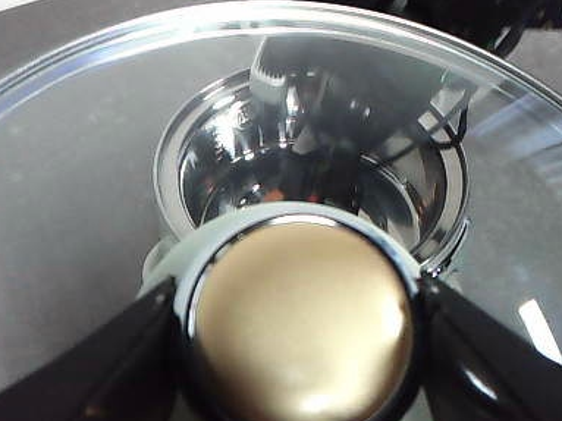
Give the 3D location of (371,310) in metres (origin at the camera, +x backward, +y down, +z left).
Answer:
(-0.110, 0.016, -0.015)

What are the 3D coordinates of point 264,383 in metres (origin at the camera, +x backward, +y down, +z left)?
(-0.105, 0.027, 0.002)

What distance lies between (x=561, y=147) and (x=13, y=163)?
0.561 meters

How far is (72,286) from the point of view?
0.585m

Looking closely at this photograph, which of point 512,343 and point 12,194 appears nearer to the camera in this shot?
point 512,343

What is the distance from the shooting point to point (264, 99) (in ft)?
0.841

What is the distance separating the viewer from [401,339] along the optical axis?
0.110 metres

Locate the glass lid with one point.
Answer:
(11, 189)

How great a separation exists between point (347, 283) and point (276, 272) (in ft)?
0.039

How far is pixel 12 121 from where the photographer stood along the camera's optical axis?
194 mm

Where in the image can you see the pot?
(317,176)

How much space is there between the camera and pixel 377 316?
0.360 ft

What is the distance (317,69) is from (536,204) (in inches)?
18.47

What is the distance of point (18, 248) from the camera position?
605mm

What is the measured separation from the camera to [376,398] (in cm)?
10.6

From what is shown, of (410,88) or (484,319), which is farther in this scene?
(410,88)

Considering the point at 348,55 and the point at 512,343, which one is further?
the point at 348,55

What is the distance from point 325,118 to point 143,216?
0.392 metres

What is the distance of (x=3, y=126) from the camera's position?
194 mm
